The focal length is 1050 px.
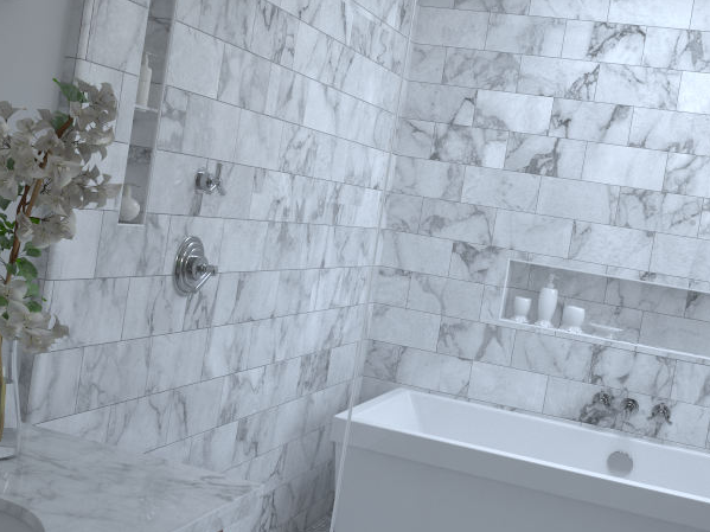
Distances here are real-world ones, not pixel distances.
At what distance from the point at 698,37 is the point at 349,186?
2.40 meters

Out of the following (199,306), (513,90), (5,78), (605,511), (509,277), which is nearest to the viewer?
(5,78)

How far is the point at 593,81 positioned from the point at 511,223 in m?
1.09

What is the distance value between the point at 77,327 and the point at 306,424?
1395 millimetres

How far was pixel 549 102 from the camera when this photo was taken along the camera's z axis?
659 cm

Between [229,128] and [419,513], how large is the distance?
2255 mm

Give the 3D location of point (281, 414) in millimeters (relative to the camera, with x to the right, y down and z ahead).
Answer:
(-383, 772, 5495)

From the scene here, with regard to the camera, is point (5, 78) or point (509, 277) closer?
point (5, 78)

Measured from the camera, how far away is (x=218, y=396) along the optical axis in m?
5.17

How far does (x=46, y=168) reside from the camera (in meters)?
1.74

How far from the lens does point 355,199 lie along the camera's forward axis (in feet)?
20.6

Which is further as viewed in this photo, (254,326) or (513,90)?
(513,90)

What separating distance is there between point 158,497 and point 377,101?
4.97 m

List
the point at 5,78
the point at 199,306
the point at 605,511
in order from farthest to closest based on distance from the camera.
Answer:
the point at 199,306
the point at 605,511
the point at 5,78

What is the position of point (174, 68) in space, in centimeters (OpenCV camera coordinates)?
(-97, -107, 565)

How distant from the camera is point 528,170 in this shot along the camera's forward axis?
21.1 ft

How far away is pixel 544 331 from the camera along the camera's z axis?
5995mm

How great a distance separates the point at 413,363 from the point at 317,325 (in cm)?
68

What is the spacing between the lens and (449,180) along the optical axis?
6554 mm

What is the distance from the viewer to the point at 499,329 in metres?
6.07

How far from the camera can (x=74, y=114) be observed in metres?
1.73

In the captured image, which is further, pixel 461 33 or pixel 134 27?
pixel 461 33

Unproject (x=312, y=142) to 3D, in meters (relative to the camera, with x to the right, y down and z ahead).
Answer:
(-0.25, -0.71, 6.05)
